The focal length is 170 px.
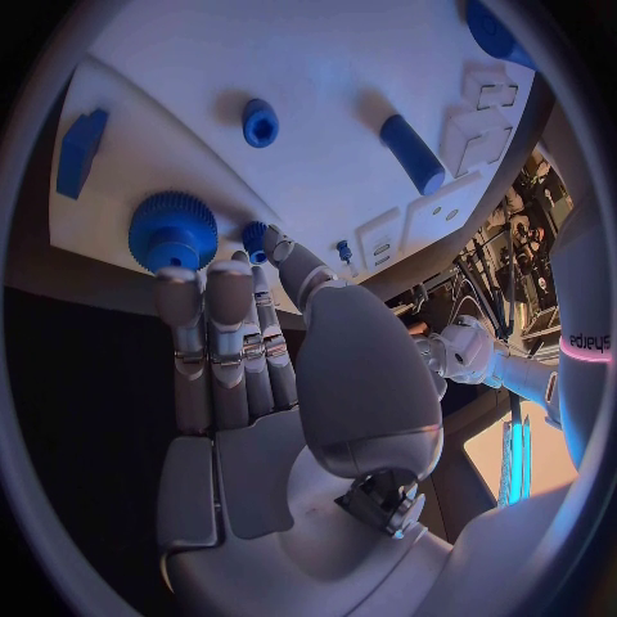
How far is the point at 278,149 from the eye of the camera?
3.08 inches

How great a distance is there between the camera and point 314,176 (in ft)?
0.330

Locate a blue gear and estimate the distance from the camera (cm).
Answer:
(171,232), 7.9 cm

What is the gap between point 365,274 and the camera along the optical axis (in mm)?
299

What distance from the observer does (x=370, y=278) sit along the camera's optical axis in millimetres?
333

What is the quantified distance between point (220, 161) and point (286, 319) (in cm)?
31.5

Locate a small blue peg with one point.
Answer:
(256, 237)

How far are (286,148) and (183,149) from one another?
2.13 inches

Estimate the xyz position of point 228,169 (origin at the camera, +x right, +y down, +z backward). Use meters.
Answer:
(-0.042, -0.062, -0.079)

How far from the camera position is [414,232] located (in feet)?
0.633

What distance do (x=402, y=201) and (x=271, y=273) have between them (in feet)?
0.503

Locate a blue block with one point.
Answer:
(81, 151)

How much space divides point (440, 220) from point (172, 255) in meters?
0.296

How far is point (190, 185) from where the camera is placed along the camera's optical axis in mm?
77

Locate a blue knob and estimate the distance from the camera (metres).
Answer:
[260,122], 0.046 metres

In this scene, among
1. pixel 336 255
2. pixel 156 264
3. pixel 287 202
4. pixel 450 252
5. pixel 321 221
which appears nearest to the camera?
pixel 156 264

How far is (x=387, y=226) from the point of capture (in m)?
0.170

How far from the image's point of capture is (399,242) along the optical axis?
0.214 m

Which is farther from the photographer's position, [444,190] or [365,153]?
[444,190]

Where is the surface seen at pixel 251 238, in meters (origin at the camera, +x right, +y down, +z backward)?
(-0.038, -0.041, -0.118)

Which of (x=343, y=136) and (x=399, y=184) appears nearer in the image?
(x=343, y=136)
